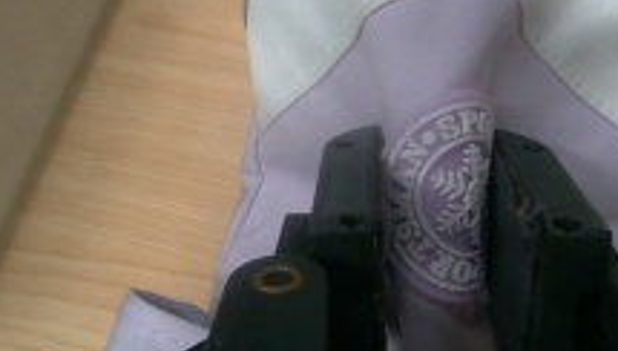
Relative to the camera, pixel x=498, y=93 sits at a depth of 10.0 centimeters.
By my estimate, pixel x=561, y=128 is 10.2 centimeters from the camera.
The camera is separated from pixel x=10, y=274 by 24.1 centimeters.
